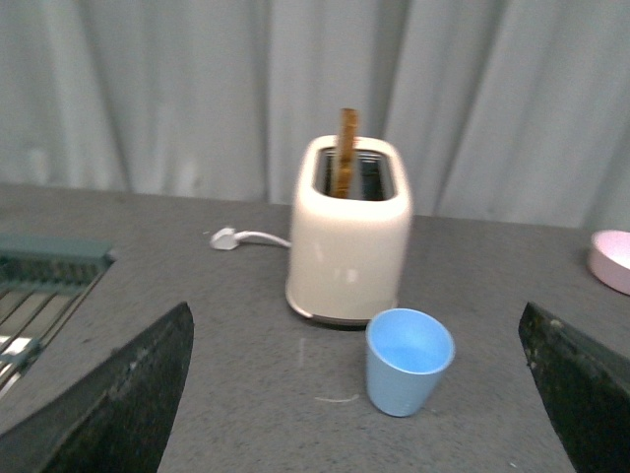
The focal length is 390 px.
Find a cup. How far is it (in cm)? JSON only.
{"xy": [409, 345], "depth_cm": 41.8}
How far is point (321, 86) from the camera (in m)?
0.614
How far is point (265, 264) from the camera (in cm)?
55.1
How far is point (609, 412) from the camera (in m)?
0.073
